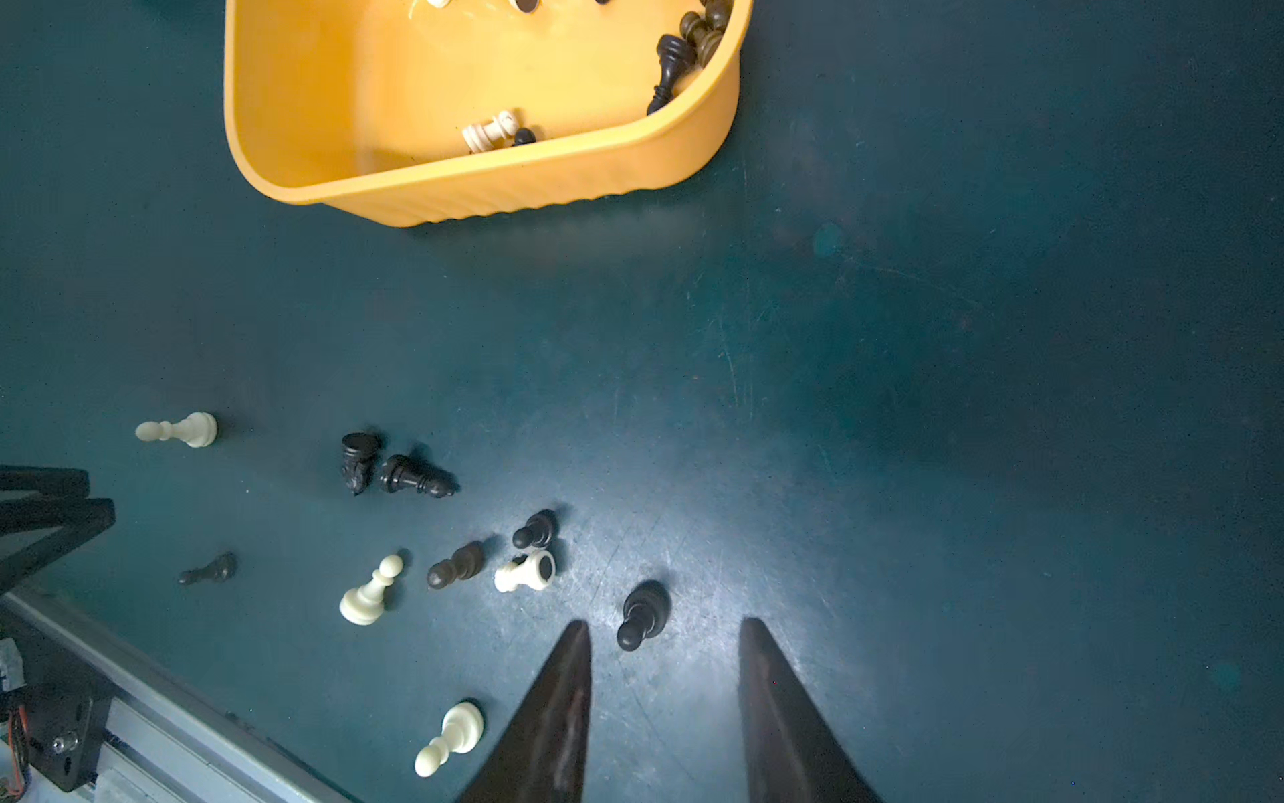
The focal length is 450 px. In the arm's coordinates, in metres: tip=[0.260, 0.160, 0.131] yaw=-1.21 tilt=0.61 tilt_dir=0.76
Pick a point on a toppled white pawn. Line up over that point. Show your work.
Toppled white pawn: pixel (194, 430)
Going straight down, the gripper lands at: (719, 534)
Offset right in the image ≈ -0.338 m
Offset up in the image ≈ 0.043 m
Image right, in the arm's axes = (cos(yaw), sin(yaw)) = (cos(-1.21), sin(-1.21)) = (0.353, -0.936)
Image up, in the arm's axes = (-sin(yaw), cos(yaw)) = (0.936, 0.353)
Move = offset right × image right + offset up × image up = -0.338 × (0.353, -0.936) + 0.043 × (0.936, 0.353) = (-0.079, 0.332) m
New position = tip + move = (0.260, 0.160) + (-0.079, 0.332) = (0.181, 0.492) m
Length of the move = √((-0.079)² + 0.332²) = 0.341 m
Lined up already (within 0.02 m)? 0.341 ≥ 0.02, so no
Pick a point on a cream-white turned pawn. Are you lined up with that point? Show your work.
Cream-white turned pawn: pixel (363, 600)
Going straight down, the gripper lands at: (719, 534)
Offset right in the image ≈ -0.194 m
Offset up in the image ≈ -0.043 m
Image right, in the arm's axes = (cos(yaw), sin(yaw)) = (cos(-1.21), sin(-1.21)) = (0.353, -0.936)
Image up, in the arm's axes = (-sin(yaw), cos(yaw)) = (0.936, 0.353)
Move = offset right × image right + offset up × image up = -0.194 × (0.353, -0.936) + (-0.043) × (0.936, 0.353) = (-0.109, 0.166) m
New position = tip + move = (0.260, 0.160) + (-0.109, 0.166) = (0.151, 0.326) m
Length of the move = √((-0.109)² + 0.166²) = 0.199 m
Lined up (within 0.02 m)? 0.199 ≥ 0.02, so no
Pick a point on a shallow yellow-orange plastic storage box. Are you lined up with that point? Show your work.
Shallow yellow-orange plastic storage box: pixel (358, 85)
Going straight down, the gripper lands at: (719, 534)
Offset right in the image ≈ -0.207 m
Offset up in the image ≈ 0.232 m
Image right, in the arm's axes = (cos(yaw), sin(yaw)) = (cos(-1.21), sin(-1.21)) = (0.353, -0.936)
Image up, in the arm's axes = (-sin(yaw), cos(yaw)) = (0.936, 0.353)
Move = offset right × image right + offset up × image up = -0.207 × (0.353, -0.936) + 0.232 × (0.936, 0.353) = (0.144, 0.276) m
New position = tip + move = (0.260, 0.160) + (0.144, 0.276) = (0.404, 0.436) m
Length of the move = √(0.144² + 0.276²) = 0.311 m
Lined up (within 0.02 m)? 0.311 ≥ 0.02, so no
